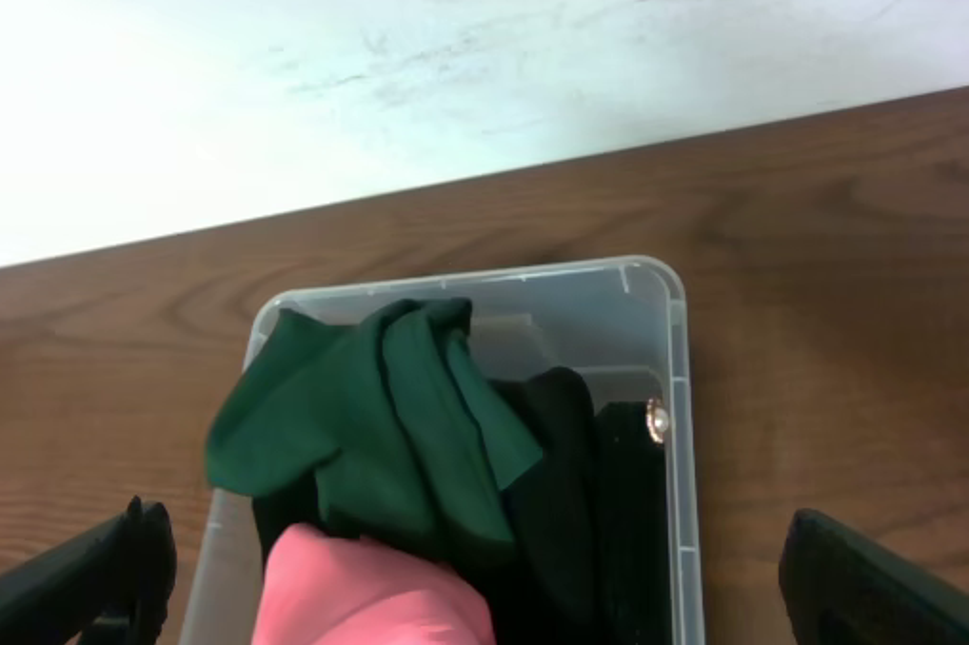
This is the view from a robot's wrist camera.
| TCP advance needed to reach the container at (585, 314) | 30 centimeters |
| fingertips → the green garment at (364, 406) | 23 centimeters |
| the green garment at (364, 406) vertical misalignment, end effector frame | down: 10 centimeters |
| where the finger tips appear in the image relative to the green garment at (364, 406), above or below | below |
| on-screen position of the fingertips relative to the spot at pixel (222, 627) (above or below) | above |
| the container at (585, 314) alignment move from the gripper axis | right: 7 centimeters, then down: 9 centimeters |
